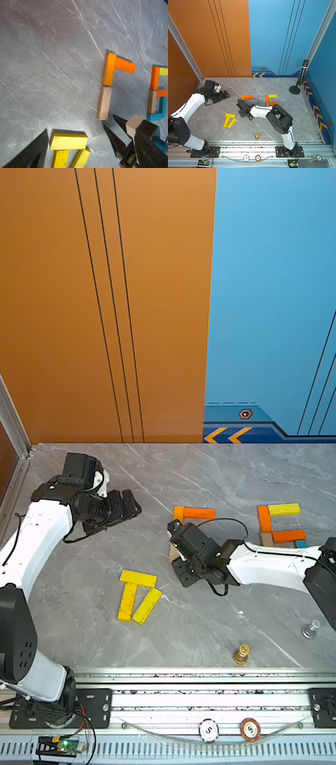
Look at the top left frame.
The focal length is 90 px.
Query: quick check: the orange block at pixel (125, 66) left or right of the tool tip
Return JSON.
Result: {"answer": "right"}
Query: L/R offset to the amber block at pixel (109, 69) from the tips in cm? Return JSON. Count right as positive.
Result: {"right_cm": 5}
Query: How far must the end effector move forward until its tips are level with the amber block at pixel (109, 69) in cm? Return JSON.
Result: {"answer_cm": 19}
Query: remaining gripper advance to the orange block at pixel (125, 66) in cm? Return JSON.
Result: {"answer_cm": 22}
